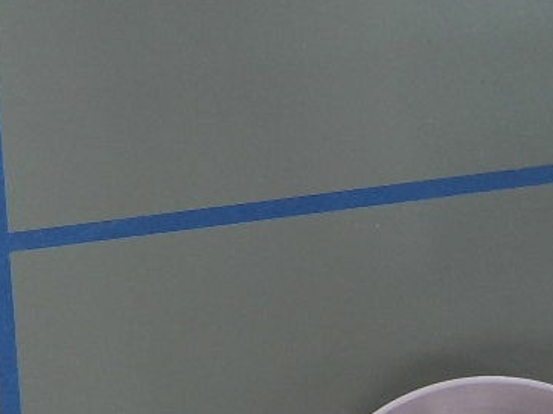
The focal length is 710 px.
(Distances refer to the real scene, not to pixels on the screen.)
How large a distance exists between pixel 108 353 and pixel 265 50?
0.604 ft

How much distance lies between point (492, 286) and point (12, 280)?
0.248m

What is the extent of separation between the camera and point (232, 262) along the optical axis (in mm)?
366

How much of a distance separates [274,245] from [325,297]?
37 mm

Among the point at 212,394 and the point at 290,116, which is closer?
the point at 212,394

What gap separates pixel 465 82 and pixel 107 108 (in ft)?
0.643

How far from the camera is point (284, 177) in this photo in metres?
0.379

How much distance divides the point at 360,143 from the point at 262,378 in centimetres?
13.5

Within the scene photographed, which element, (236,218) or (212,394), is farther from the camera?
(236,218)

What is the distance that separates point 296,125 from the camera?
1.268 feet

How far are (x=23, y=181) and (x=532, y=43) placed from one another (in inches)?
11.36

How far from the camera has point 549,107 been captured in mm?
397

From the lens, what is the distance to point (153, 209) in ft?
1.217

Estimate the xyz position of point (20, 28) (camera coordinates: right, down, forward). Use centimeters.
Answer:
(-14.2, -9.9, 39.2)

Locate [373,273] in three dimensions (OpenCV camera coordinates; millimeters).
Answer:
(51, 35, 369)

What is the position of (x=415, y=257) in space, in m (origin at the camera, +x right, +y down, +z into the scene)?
(0.072, 0.027, 0.372)

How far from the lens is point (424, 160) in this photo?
0.385 meters

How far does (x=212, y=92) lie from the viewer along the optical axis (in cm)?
38.9

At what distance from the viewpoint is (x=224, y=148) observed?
1.250 feet

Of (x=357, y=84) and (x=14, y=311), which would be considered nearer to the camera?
(x=14, y=311)

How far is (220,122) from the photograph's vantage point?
38.4 centimetres
